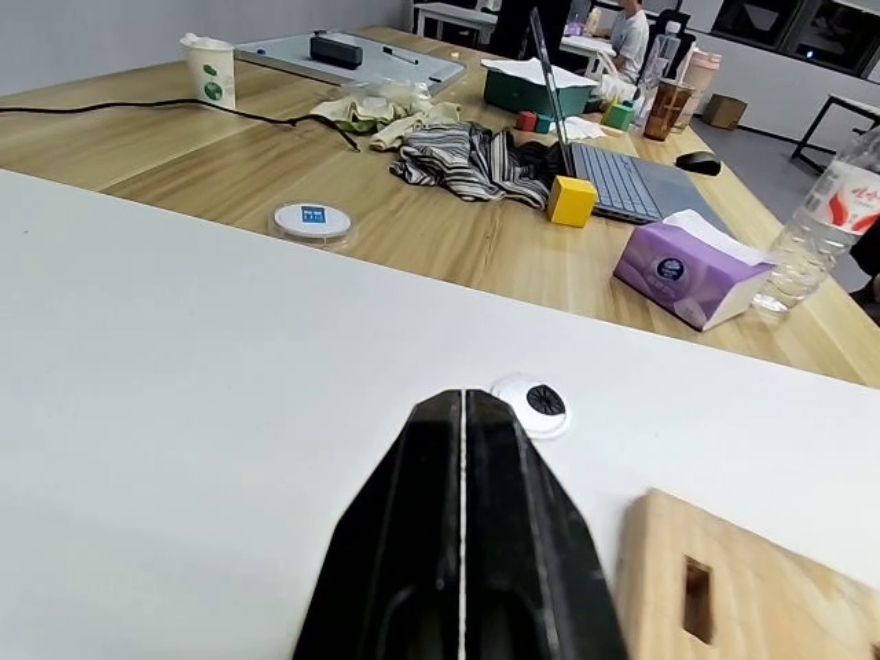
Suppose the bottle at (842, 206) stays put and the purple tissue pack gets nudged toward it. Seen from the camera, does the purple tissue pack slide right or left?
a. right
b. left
a
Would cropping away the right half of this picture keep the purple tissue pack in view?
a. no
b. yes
a
